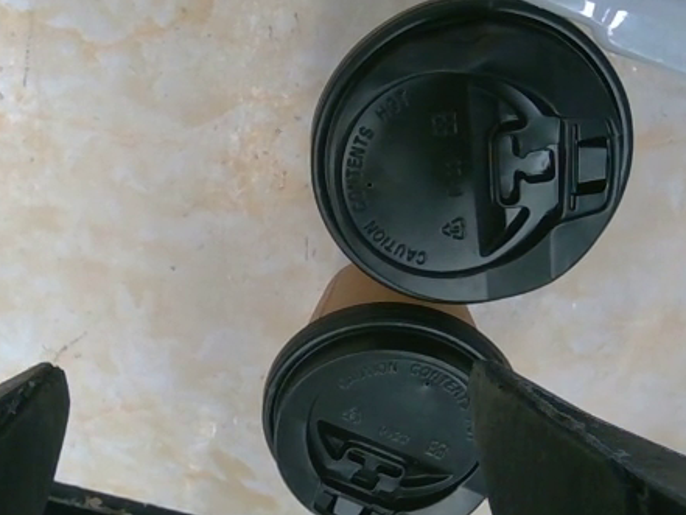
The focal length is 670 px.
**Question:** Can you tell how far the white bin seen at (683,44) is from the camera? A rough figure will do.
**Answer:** 7 inches.

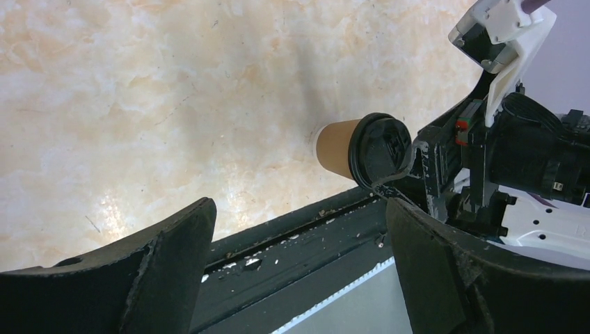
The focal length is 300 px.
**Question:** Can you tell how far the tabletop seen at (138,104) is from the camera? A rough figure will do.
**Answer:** 11 inches.

